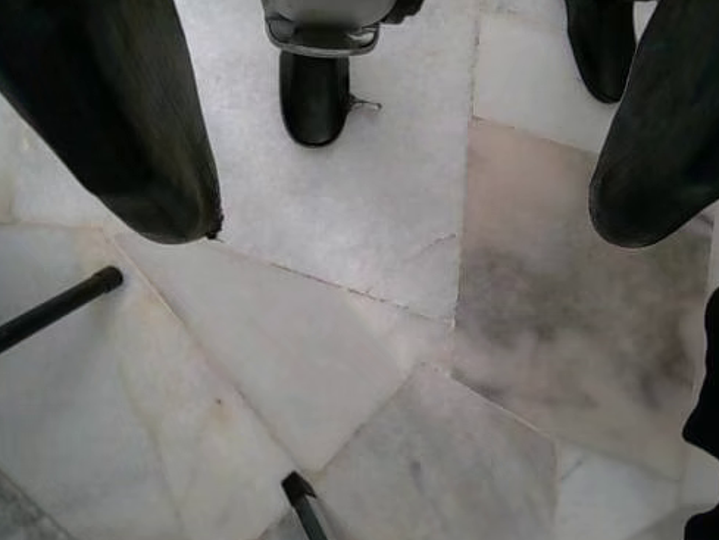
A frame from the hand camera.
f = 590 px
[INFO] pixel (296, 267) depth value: 0.629 m.
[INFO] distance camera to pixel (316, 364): 0.643 m.
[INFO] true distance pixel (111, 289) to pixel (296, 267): 0.188 m.
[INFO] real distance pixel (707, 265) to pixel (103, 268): 0.676 m.
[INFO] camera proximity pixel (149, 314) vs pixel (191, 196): Pixel (191, 196).
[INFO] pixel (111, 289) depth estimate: 0.613 m.
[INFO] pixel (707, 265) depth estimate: 0.671 m.
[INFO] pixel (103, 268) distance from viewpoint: 0.613 m.
